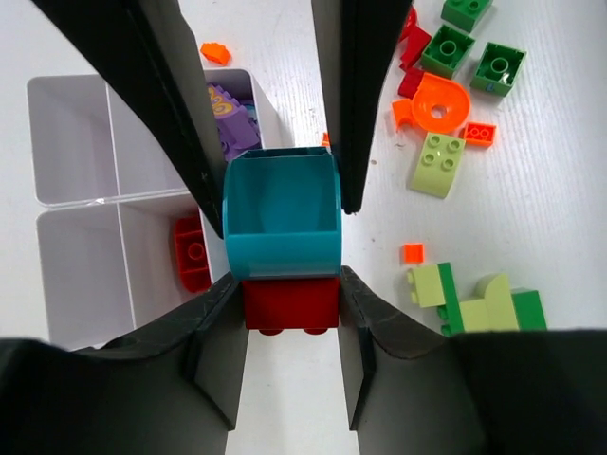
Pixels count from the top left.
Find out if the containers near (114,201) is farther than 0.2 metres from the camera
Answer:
Yes.
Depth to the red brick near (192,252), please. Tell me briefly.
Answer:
Around 0.295 metres.
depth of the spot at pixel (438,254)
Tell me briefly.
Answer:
Maybe 0.320 metres.
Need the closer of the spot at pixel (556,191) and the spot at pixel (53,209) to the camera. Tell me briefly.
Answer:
The spot at pixel (53,209).
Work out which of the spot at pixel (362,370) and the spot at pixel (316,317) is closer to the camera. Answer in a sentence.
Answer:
The spot at pixel (362,370) is nearer.
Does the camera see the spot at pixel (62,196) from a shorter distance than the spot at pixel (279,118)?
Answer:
Yes.
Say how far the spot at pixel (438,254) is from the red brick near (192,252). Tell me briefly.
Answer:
Around 0.207 metres, point to point.
